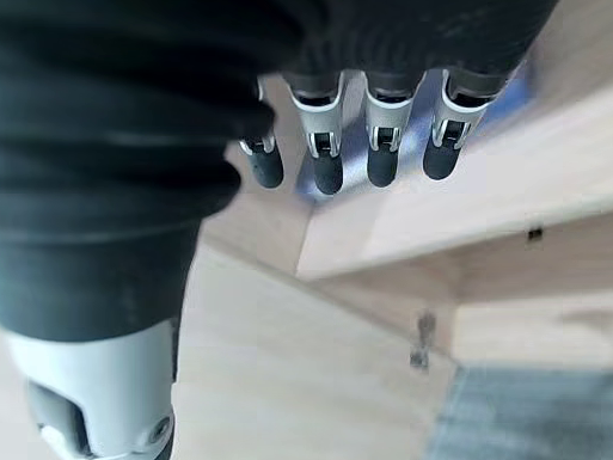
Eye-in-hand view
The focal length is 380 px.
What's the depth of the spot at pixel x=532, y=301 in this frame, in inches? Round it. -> The camera sees the spot at pixel x=532, y=301 at a depth of 25 inches.
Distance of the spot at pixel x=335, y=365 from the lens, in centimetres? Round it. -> Along the camera's viewing axis, the spot at pixel x=335, y=365 is 56 centimetres out.
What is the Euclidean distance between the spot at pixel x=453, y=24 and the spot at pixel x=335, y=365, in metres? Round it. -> A string stretched from the spot at pixel x=453, y=24 to the spot at pixel x=335, y=365 would measure 0.55 metres.
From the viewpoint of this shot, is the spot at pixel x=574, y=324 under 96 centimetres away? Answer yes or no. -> Yes.
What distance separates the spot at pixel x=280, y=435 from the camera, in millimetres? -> The spot at pixel x=280, y=435 has a depth from the camera of 508 millimetres.
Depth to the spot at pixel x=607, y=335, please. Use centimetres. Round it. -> The range from the camera to the spot at pixel x=607, y=335 is 53 centimetres.
